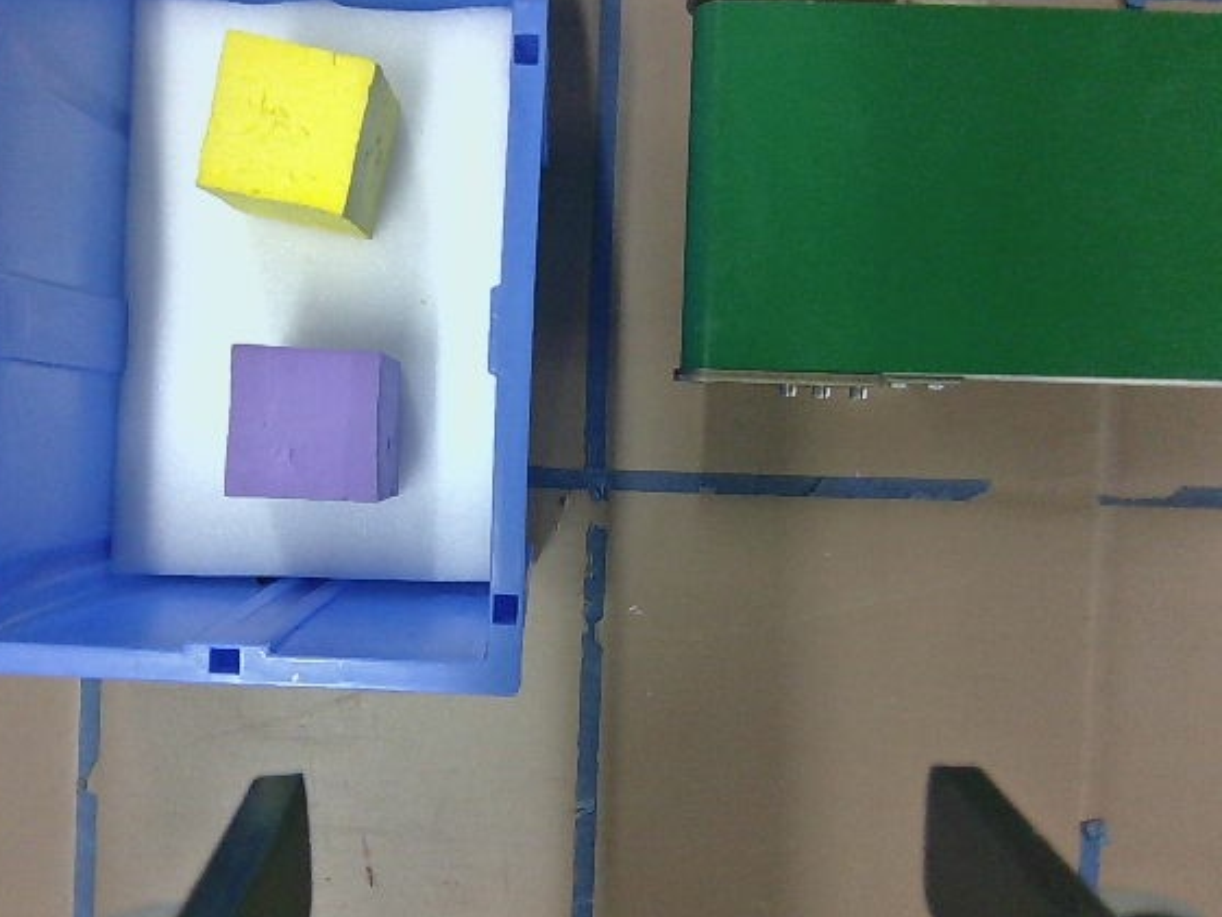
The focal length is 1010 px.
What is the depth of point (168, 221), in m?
0.44
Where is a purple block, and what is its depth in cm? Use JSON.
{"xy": [314, 414], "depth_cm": 38.6}
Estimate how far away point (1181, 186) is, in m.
0.40
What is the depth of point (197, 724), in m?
0.48
